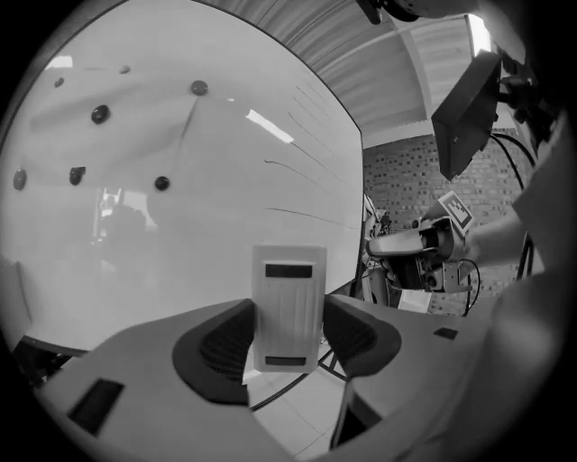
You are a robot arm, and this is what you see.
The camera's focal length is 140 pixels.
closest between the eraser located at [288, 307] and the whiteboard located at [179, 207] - The eraser.
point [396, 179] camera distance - 63.3 inches.
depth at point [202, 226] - 8.1 inches.
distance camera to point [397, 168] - 62.4 inches.
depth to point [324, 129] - 17.1 inches.
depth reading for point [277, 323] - 3.3 inches.
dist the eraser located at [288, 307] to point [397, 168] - 94.4 inches.
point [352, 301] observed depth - 3.0 inches.
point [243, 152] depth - 9.6 inches.
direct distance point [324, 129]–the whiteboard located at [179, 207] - 20.7 inches.
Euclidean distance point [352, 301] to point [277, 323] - 2.1 inches.
